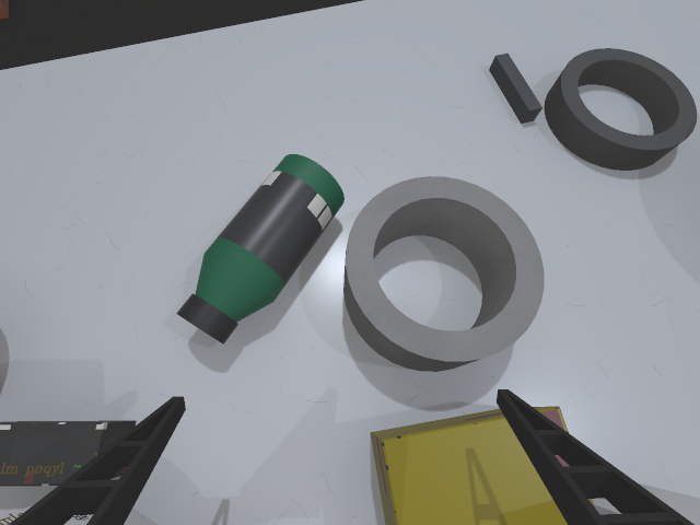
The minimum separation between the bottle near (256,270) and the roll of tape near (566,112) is 18.5 cm.
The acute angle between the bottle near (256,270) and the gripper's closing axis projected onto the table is 58 deg.
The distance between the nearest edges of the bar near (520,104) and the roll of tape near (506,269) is 11.3 cm.
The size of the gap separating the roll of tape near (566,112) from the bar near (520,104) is 1.1 cm.
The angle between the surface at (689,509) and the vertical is 0 deg.
